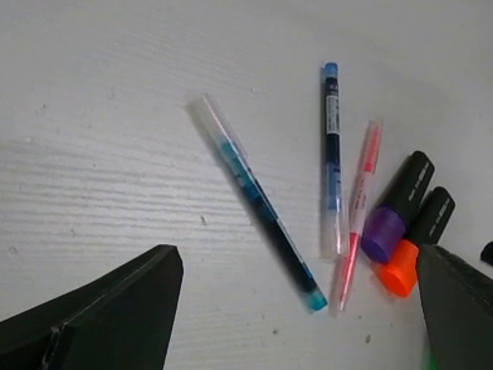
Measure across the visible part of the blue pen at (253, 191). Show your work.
Physical span ≈ 14.1 cm
Edges: (199, 99), (323, 308)
Apparent span = √((323 - 199)² + (308 - 99)²) = 243 px
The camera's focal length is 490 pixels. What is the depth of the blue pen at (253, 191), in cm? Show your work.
Depth = focal length × physical span / apparent span = 490 × 14.1 / 243 = 28.4 cm
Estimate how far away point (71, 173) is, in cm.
22.8
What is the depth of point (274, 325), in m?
0.27
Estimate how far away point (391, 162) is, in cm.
37.5
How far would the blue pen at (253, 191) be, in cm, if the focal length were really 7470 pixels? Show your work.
Depth = focal length × physical span / apparent span = 7470 × 14.1 / 243 = 433.4 cm
